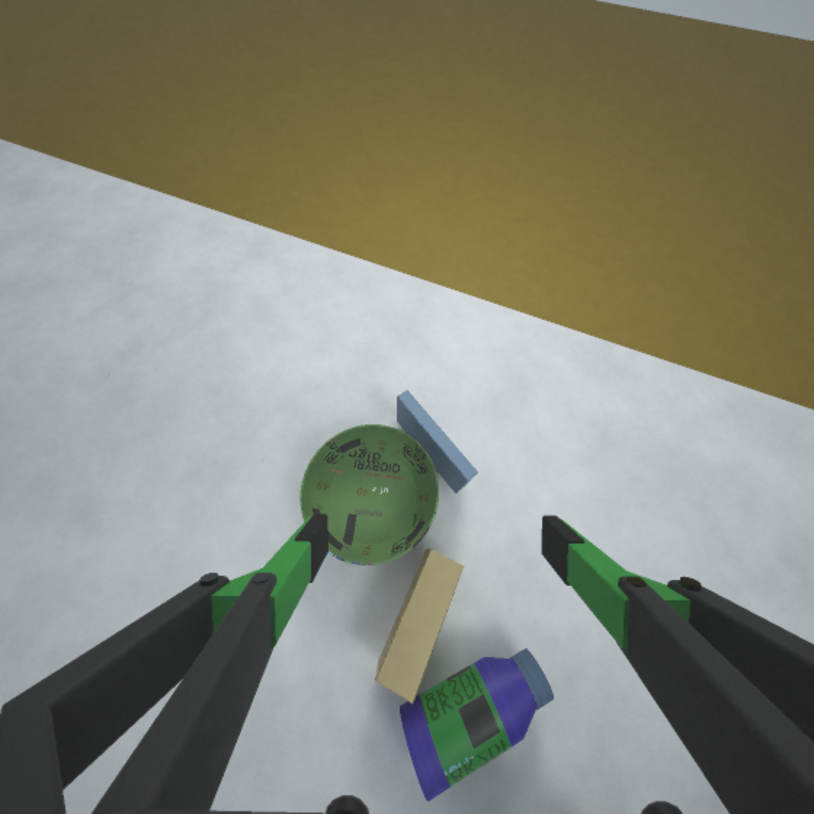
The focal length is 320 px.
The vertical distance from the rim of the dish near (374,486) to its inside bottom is 0.033 m.
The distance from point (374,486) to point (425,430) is 0.076 m.
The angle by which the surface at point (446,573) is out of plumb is 90°.
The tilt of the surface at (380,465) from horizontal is 0°.
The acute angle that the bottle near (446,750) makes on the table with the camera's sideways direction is 24°.
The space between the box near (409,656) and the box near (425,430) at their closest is 0.054 m.
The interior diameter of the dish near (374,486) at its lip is 0.109 m.
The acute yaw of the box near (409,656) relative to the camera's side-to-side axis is 64°.
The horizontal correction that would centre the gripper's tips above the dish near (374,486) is 0.056 m.
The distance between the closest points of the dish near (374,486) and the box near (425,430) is 0.005 m.
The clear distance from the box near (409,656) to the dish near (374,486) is 0.009 m.
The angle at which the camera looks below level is 65°.
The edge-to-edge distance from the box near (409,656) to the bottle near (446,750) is 0.004 m.
